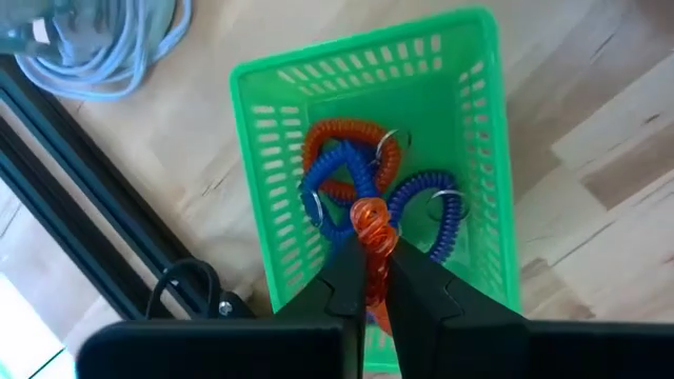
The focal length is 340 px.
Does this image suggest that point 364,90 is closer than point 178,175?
Yes

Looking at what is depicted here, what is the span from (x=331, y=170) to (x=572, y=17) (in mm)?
136

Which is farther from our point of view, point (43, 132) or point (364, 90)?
point (43, 132)

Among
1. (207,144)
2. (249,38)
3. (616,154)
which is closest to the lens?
(616,154)

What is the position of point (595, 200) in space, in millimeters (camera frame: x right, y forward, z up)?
(131, 173, -4)

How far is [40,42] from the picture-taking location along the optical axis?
20.4 centimetres

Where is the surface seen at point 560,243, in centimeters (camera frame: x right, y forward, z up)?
(11.9, 18.1, -2.8)

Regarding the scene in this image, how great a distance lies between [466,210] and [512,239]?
5.2 centimetres

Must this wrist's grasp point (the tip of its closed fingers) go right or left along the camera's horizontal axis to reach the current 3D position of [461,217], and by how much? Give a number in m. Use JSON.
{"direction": "right", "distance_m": 0.057}

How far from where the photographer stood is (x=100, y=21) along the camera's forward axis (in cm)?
20.1

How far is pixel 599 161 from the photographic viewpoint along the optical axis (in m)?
0.169

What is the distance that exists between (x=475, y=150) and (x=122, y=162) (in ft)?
0.804

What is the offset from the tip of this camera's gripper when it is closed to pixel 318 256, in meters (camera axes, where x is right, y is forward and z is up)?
(-0.023, 0.095, -0.020)

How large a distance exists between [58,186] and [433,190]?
0.287m

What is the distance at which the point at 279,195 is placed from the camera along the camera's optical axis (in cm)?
17.6

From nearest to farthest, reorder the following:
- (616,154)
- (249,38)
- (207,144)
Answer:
(616,154) < (249,38) < (207,144)

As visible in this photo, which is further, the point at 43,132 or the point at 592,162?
the point at 43,132

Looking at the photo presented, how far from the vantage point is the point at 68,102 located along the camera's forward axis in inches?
10.03

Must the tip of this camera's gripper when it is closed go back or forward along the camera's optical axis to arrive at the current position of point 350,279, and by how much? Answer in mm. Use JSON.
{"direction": "back", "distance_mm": 37}

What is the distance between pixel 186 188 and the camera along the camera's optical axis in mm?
242

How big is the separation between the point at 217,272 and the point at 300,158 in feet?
0.383

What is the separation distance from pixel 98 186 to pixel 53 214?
0.057 m

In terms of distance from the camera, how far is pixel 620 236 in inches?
6.81

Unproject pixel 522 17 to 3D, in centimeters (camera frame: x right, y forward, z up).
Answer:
(9.0, 16.6, 8.6)

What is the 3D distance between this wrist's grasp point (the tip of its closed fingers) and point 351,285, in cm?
4.0

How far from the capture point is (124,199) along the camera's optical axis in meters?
0.244

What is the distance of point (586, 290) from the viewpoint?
0.599 feet
